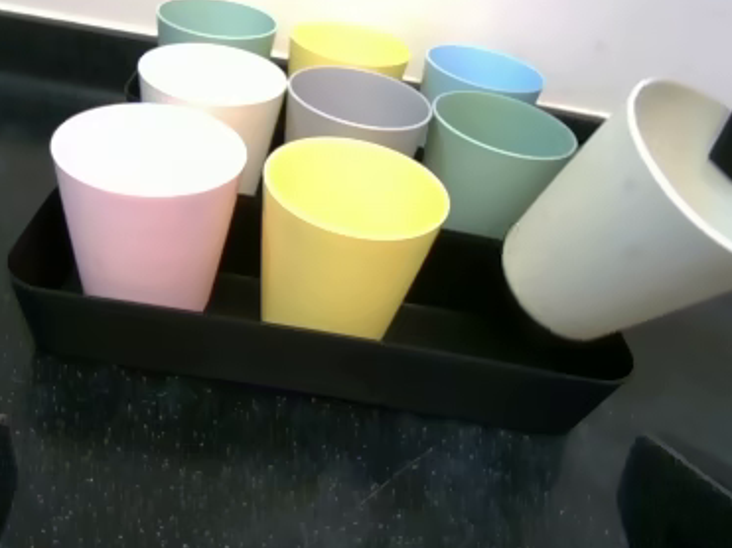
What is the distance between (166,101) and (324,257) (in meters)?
0.127

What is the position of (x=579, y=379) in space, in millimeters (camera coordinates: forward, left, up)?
(263, -82, -41)

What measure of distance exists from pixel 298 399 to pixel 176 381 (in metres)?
0.053

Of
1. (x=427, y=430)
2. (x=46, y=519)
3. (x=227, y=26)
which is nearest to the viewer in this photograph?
(x=46, y=519)

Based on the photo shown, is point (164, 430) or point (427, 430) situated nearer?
point (164, 430)

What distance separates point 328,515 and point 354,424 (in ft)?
0.148

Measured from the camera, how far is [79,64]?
0.449 metres

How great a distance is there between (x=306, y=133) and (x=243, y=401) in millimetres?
137

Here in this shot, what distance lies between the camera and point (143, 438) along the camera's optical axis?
0.790 ft

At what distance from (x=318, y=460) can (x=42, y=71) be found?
0.374 metres

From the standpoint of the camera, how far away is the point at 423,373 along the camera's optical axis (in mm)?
262

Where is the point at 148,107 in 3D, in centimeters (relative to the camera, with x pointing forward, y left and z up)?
(26.4, 9.4, 7.2)

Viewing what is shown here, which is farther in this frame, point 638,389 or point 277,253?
point 638,389

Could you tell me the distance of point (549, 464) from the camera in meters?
0.281

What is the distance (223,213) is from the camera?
0.250 m

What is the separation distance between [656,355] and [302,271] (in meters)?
0.215

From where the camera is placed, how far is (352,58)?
0.422 metres

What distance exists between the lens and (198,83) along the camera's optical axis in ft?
1.092

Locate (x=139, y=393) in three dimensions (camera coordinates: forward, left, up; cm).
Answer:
(25.8, 9.5, -5.0)

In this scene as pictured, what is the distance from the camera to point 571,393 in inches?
10.57

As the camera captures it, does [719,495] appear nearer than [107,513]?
Yes

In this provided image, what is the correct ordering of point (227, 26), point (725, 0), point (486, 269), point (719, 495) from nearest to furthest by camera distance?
point (719, 495) < point (486, 269) < point (227, 26) < point (725, 0)

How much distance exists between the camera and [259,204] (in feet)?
1.020
